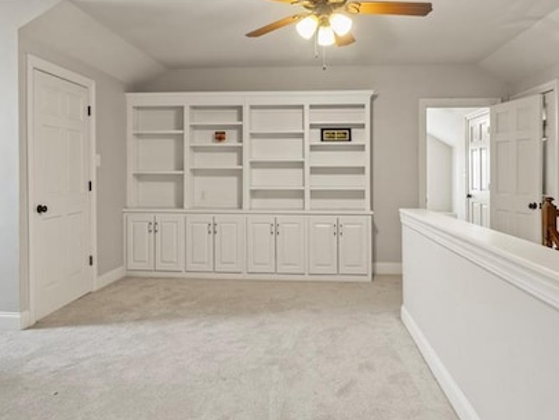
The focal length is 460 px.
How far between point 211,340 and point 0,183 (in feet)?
6.49

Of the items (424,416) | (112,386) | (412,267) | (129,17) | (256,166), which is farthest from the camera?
(256,166)

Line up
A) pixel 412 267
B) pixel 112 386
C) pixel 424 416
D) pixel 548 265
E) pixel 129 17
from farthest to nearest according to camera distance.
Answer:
1. pixel 129 17
2. pixel 412 267
3. pixel 112 386
4. pixel 424 416
5. pixel 548 265

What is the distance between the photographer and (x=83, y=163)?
4.46 meters

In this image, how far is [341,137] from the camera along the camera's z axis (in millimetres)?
5259

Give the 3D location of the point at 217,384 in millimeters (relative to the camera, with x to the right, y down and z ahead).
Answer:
(-334, 946, 2504)

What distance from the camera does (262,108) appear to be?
17.7 feet

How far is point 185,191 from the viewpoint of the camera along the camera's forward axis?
17.6 ft

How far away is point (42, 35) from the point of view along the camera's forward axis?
3.65 metres

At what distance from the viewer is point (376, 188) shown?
545 centimetres

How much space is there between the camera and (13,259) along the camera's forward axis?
3.51 m

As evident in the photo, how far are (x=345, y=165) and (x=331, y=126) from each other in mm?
475

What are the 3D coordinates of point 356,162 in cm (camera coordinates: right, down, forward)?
(90, -55, 533)

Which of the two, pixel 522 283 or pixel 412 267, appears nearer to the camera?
pixel 522 283

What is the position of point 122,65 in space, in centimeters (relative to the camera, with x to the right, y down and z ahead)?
(-165, -152, 487)

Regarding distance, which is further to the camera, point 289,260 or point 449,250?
point 289,260

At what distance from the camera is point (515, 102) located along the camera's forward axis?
4.86m

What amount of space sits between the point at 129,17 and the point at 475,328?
3511 millimetres

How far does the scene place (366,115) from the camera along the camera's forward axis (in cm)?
516

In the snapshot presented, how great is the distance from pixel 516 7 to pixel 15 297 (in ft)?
14.6

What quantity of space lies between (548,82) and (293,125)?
8.70 ft

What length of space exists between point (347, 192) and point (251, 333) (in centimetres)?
260

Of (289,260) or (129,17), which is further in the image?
(289,260)
